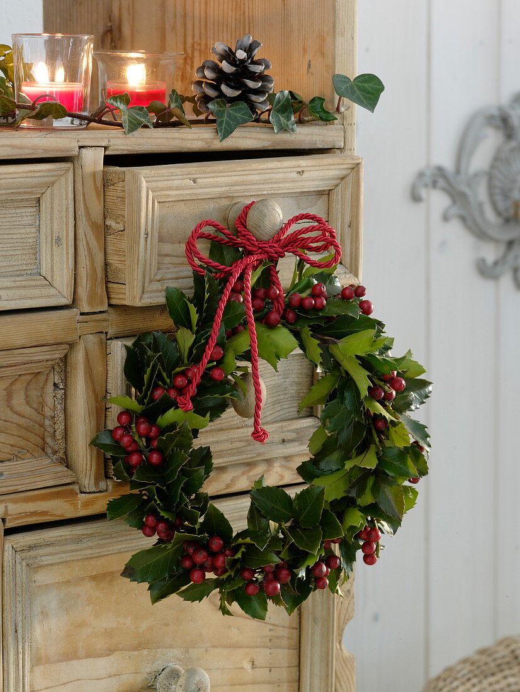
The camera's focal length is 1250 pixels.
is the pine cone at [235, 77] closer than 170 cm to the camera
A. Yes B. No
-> A.
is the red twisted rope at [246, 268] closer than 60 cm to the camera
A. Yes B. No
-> B.
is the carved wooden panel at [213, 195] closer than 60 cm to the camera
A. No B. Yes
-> A.
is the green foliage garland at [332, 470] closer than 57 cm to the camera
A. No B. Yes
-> A.
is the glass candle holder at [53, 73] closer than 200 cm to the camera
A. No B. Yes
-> B.
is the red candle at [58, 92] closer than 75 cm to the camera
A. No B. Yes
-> A.
